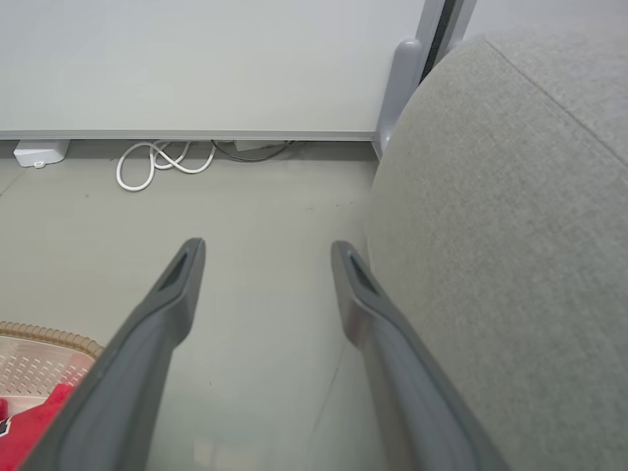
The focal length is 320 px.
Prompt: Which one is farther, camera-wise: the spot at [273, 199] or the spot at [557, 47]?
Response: The spot at [273, 199]

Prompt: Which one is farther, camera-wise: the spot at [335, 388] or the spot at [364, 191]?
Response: The spot at [364, 191]

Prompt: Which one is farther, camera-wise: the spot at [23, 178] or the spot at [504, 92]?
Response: The spot at [23, 178]

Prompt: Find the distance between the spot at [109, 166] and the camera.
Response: Approximately 0.608 m

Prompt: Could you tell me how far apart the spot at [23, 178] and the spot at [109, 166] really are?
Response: Approximately 0.173 m

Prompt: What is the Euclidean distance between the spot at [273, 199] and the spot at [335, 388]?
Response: Approximately 0.338 m

